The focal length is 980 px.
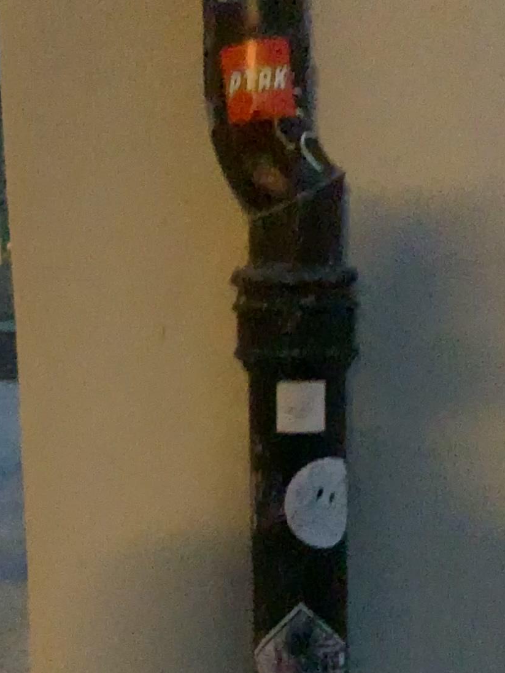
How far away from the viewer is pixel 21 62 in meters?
1.09

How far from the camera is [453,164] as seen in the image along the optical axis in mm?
1017

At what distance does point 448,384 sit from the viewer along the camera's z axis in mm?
1038

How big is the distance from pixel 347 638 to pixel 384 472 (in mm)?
195

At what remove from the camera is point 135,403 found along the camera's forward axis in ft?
3.55

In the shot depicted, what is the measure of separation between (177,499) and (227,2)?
52cm

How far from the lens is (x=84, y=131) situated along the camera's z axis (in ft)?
3.51

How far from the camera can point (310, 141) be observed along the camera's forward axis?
987mm

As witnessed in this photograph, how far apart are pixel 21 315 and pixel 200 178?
0.25 m

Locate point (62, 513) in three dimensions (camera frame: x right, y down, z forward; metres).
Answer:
(-0.21, 0.20, 1.11)

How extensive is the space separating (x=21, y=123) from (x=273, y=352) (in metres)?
0.40

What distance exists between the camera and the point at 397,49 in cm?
102

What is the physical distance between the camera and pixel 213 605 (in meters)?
1.09

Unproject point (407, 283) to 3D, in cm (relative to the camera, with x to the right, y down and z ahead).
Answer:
(16, -6, 104)

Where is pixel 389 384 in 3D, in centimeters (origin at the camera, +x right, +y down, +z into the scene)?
(15, 5, 106)

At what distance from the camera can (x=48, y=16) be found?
42.0 inches
